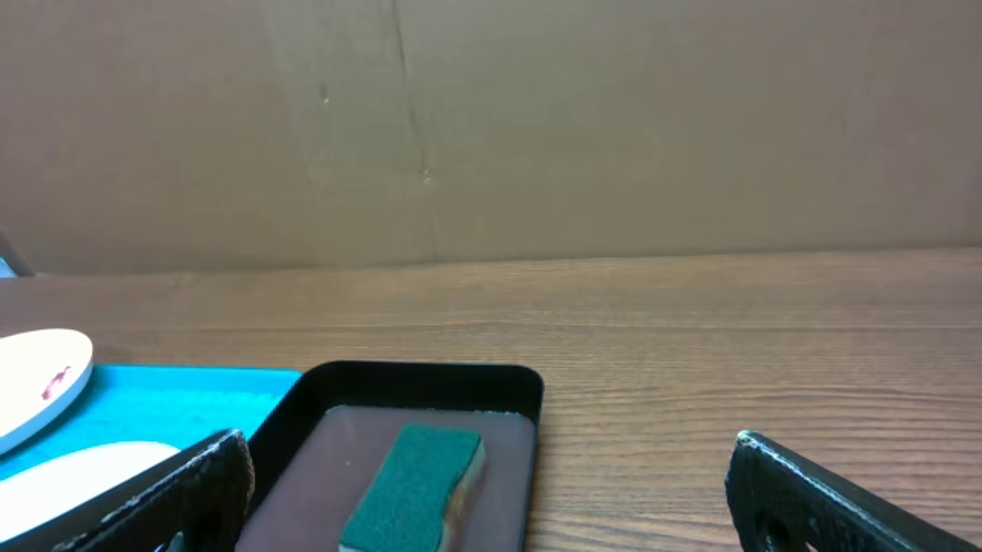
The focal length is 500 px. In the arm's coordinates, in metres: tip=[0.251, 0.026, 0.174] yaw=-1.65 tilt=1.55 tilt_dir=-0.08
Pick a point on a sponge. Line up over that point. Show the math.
Sponge: at (407, 515)
Where the gripper would land: below the picture
Gap right in the picture ≈ -0.059 m
Gap up in the picture ≈ 0.114 m
Picture right, in the arm's axes = (cos(yaw), sin(yaw)) = (cos(-1.65), sin(-1.65)) = (-0.079, -0.997)
Picture up, in the arm's axes = (-sin(yaw), cos(yaw)) = (0.997, -0.079)
Move = gap right * picture right + gap up * picture up = -0.059 * (-0.079, -0.997) + 0.114 * (0.997, -0.079) = (0.118, 0.050) m
New position = tip + move = (0.251, 0.026) + (0.118, 0.050) = (0.369, 0.076) m
Length of the move = sqrt(0.118^2 + 0.050^2) = 0.128 m
Lined up already (within 0.02 m)? 0.128 >= 0.02, so no
